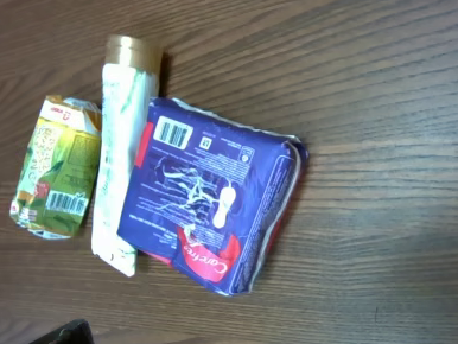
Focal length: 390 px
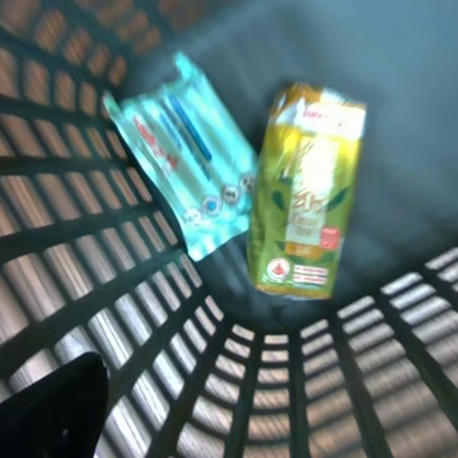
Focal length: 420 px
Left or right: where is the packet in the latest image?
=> right
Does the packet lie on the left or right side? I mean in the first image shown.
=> left
